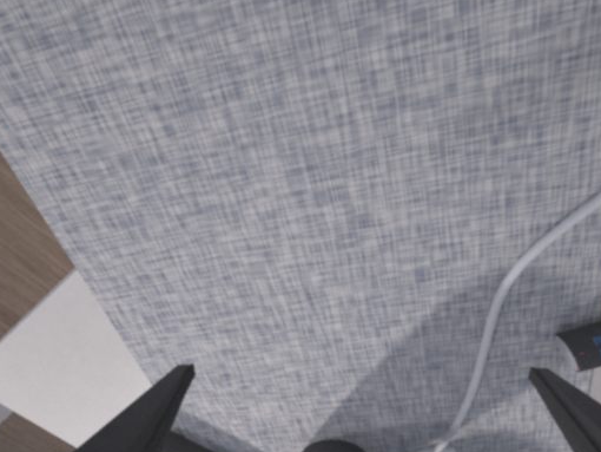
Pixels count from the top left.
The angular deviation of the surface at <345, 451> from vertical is 16°.
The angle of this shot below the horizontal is 64°.
